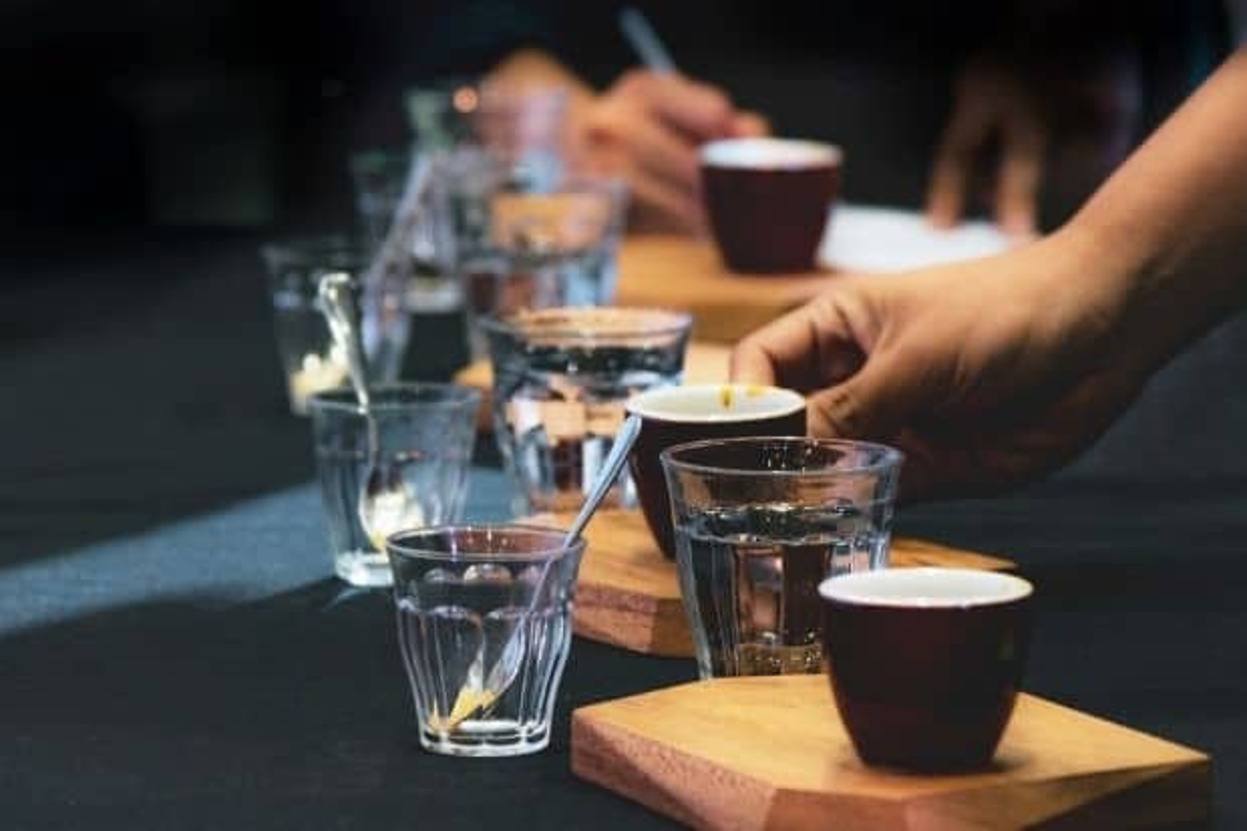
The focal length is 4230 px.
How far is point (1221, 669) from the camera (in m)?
1.368
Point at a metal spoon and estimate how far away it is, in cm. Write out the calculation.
Position in the image: (515, 640)
Edge pixels: (451, 729), (640, 419)
Apparent span = √((640 − 451)² + (729 − 419)²) = 363 px
Actual span ≈ 11.1 cm
Distance = focal length × actual span / apparent span = 4230 × 11.1 / 363 = 129.3 cm
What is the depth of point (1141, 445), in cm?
183.3
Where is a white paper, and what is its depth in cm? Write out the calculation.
Position in the image: (902, 240)
Edge pixels: (823, 238), (1008, 242)
Apparent span = √((1008 − 823)² + (242 − 238)²) = 185 px
Actual span ≈ 10.3 cm
Distance = focal length × actual span / apparent span = 4230 × 10.3 / 185 = 235.5 cm
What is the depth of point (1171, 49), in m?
3.018
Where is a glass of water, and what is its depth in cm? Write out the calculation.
Position in the image: (773, 542)
Edge pixels: (700, 675), (831, 439)
Apparent span = √((831 − 700)² + (675 − 439)²) = 270 px
Actual span ≈ 8.5 cm
Distance = focal length × actual span / apparent span = 4230 × 8.5 / 270 = 133.2 cm
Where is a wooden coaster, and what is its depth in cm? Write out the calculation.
Position in the image: (654, 592)
Edge pixels: (578, 592), (1012, 564)
Apparent span = √((1012 − 578)² + (592 − 564)²) = 435 px
Actual span ≈ 14.8 cm
Distance = focal length × actual span / apparent span = 4230 × 14.8 / 435 = 143.9 cm
